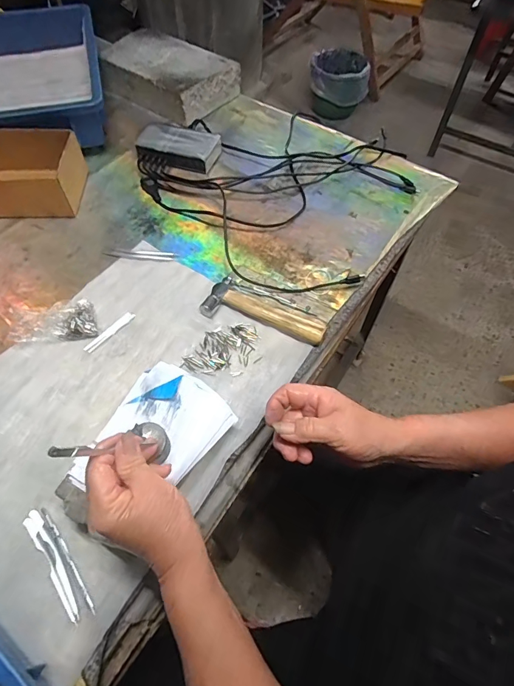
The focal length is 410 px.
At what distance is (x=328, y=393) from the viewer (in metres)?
0.360

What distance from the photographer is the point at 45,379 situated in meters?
0.467

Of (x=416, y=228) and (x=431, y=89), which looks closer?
(x=416, y=228)

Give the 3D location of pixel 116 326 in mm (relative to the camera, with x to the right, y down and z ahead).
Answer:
(-176, -21, 507)

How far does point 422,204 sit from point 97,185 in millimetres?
510

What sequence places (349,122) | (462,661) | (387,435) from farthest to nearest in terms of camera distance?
(349,122), (387,435), (462,661)

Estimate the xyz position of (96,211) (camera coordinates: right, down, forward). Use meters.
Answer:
(-0.245, -0.201, 0.619)

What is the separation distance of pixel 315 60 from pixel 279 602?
1.684 m

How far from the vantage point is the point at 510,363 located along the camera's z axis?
1.042 metres

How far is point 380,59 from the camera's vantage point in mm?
1685

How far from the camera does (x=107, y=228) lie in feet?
1.975

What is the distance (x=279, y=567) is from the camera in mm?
836

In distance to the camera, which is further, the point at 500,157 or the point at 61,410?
the point at 500,157

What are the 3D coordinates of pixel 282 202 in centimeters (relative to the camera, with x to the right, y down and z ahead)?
(3.9, -21.8, 63.1)

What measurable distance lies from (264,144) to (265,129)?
0.149 feet

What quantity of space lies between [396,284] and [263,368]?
0.810m

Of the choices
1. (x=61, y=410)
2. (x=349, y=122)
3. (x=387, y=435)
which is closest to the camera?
(x=387, y=435)

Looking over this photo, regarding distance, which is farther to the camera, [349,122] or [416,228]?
[349,122]

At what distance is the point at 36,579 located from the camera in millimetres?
364

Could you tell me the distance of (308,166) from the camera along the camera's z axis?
0.668m

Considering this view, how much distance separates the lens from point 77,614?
35.1 cm

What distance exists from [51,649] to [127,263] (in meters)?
0.424

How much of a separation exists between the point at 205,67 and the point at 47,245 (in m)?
0.432
